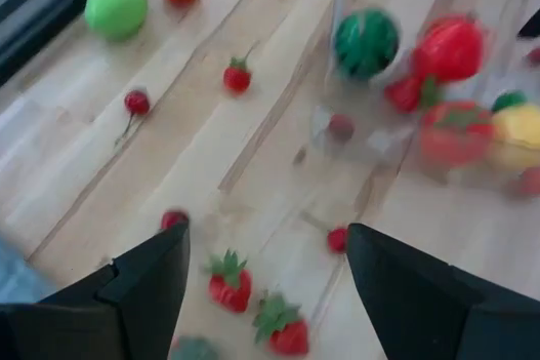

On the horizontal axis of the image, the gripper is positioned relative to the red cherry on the right.
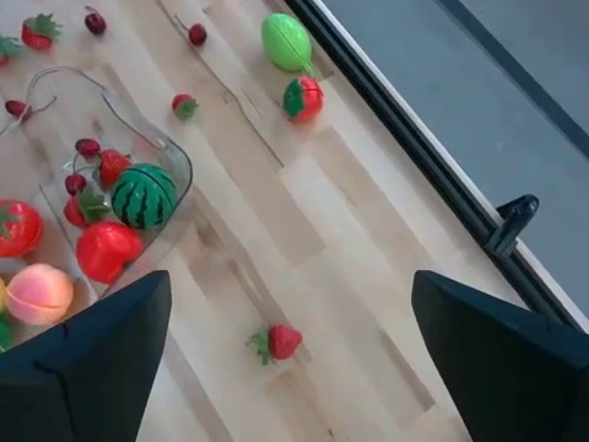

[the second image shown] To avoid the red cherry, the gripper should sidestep right.
